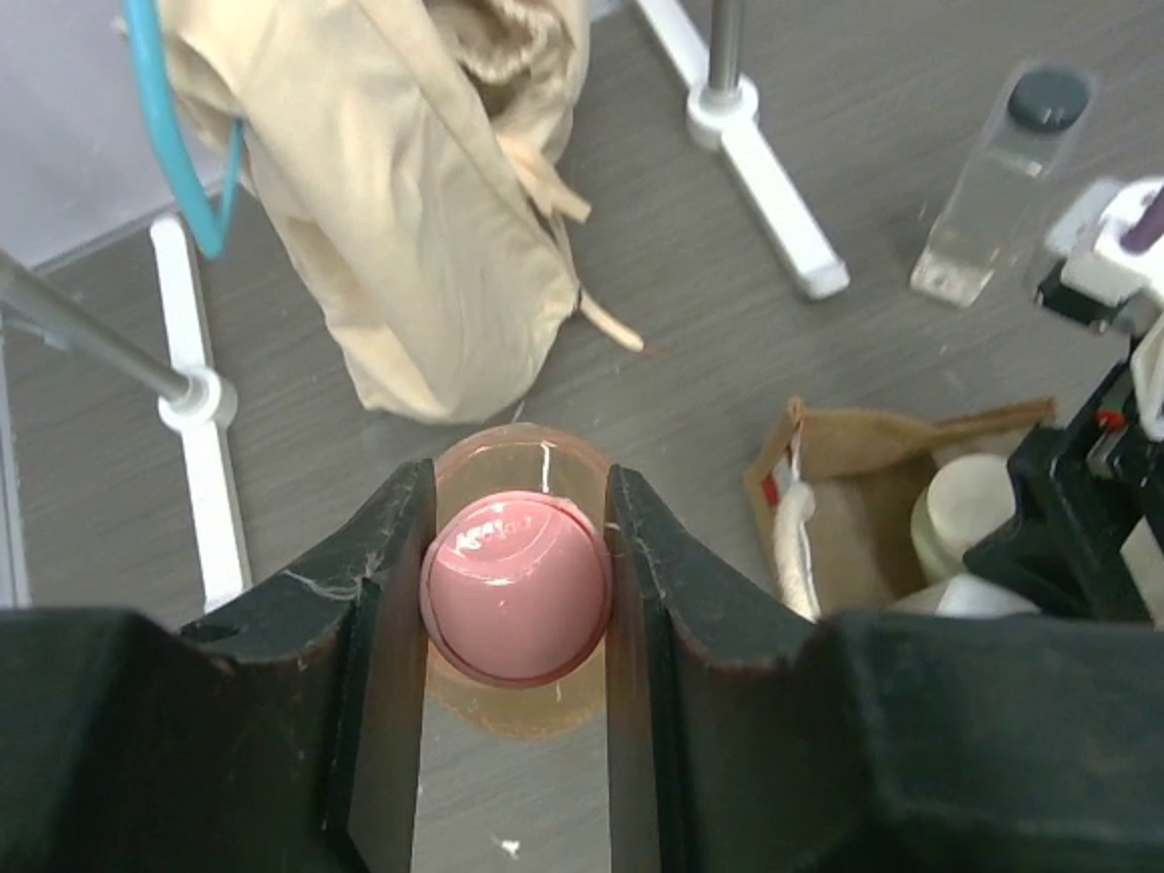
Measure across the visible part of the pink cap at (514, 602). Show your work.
True size ≈ 2.8 cm
Edge pixels: (509, 684), (523, 491)
Apparent size = √((523 − 509)² + (684 − 491)²) = 194 px
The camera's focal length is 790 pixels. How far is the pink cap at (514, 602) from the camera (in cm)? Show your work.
Distance = focal length × true size / apparent size = 790 × 2.8 / 194 = 11.4 cm
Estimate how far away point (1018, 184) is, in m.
0.428
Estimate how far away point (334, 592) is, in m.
0.085
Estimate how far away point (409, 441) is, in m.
0.614
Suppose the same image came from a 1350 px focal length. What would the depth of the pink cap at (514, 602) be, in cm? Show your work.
Distance = focal length × true size / apparent size = 1350 × 2.8 / 194 = 19.5 cm
